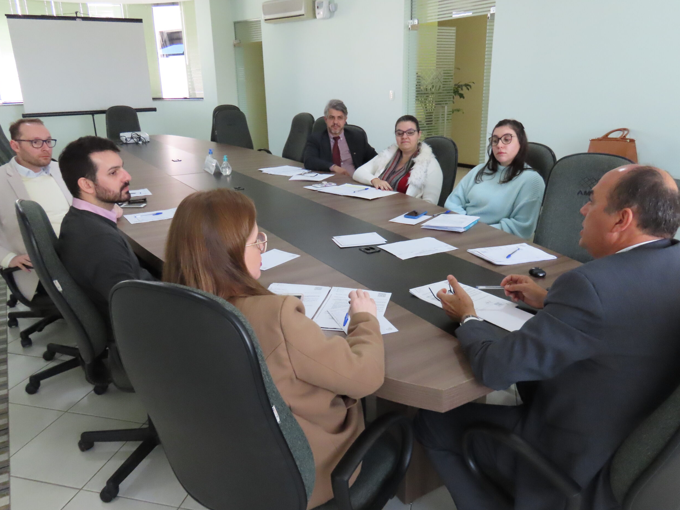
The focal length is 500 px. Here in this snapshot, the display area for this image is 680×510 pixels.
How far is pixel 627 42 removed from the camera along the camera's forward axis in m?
3.61

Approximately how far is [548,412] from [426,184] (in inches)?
87.1

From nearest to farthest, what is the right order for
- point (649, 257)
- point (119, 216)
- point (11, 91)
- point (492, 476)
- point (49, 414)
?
point (649, 257), point (492, 476), point (49, 414), point (119, 216), point (11, 91)

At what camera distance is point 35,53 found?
7.17 m

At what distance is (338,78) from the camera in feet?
21.9

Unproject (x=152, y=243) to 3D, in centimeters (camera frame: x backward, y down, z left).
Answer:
(-225, -5, 84)

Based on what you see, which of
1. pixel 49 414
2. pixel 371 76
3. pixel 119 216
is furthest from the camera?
pixel 371 76

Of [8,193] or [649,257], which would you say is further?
[8,193]

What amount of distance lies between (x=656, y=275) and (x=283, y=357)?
0.79 meters

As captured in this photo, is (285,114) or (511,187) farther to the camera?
(285,114)

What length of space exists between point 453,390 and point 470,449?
0.86 ft

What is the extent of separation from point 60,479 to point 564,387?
1799 millimetres

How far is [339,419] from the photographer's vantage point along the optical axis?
1.17 metres

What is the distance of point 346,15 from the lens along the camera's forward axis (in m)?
6.29

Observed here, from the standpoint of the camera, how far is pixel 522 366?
1.10m

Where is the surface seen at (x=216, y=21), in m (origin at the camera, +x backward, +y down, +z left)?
(-8.16, -3.83, 2.02)

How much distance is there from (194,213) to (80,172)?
1124 mm

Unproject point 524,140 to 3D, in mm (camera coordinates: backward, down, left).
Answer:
(-2696, -623, -1006)

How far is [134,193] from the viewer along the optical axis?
10.7 ft

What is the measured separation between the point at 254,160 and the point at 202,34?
5076 mm

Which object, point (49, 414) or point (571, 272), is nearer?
point (571, 272)

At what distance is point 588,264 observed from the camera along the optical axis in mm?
1077

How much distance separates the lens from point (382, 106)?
608 cm
